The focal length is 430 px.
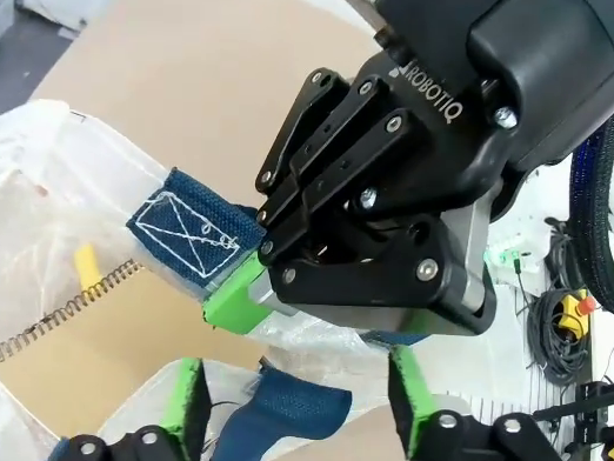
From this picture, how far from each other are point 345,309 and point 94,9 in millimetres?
1810

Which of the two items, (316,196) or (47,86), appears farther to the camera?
(47,86)

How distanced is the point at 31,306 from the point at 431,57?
404mm

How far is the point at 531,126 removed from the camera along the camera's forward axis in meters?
0.098

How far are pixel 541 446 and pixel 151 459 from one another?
9.1cm

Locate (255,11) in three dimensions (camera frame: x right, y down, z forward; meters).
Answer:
(-0.085, -0.365, 0.641)

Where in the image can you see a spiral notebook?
[92, 343]

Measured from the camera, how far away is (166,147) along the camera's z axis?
0.475 m

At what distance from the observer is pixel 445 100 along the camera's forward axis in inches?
4.40

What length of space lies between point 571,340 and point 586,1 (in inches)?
36.29

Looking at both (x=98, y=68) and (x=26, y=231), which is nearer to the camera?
(x=26, y=231)

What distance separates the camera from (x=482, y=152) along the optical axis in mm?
100

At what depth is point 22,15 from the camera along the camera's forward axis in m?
1.449

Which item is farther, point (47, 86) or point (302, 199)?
point (47, 86)

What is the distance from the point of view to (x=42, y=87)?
0.436 m

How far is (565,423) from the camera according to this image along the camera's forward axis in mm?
731

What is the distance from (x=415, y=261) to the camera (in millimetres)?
106

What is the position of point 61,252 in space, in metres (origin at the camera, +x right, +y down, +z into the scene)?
(-0.243, 0.019, 0.374)
